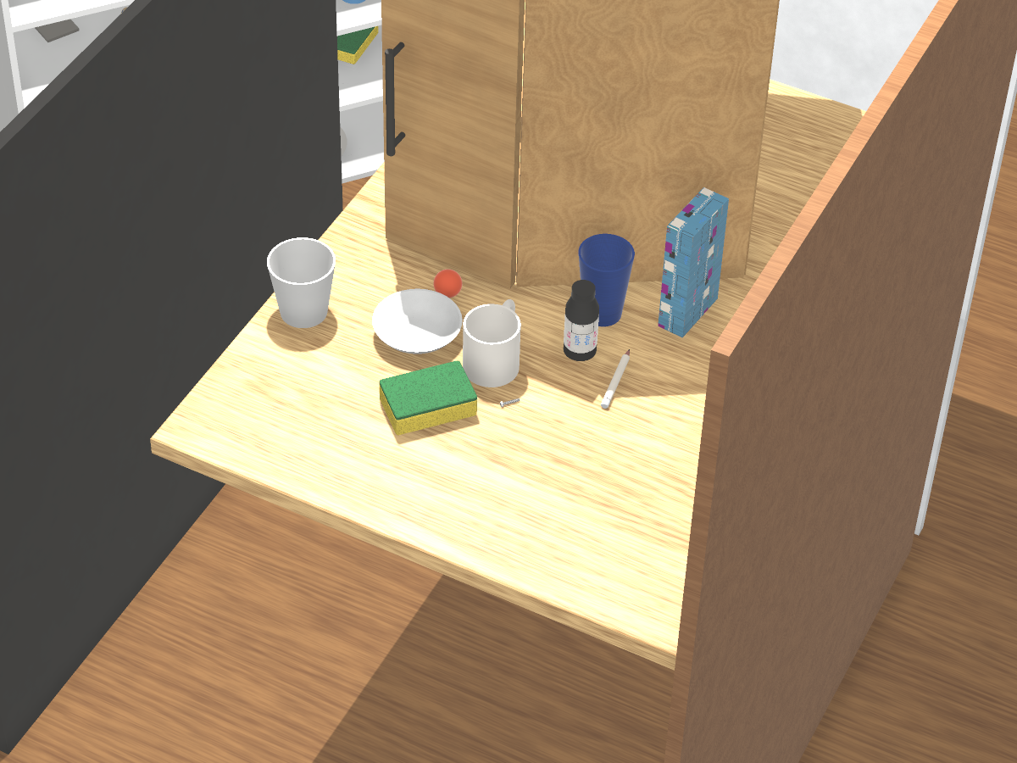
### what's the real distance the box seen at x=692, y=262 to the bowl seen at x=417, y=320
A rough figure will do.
0.4 meters

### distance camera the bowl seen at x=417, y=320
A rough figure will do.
3.3 meters

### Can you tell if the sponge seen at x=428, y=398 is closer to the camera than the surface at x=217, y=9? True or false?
True

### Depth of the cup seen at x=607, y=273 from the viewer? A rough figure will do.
3.2 meters

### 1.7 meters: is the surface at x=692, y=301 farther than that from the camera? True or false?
True

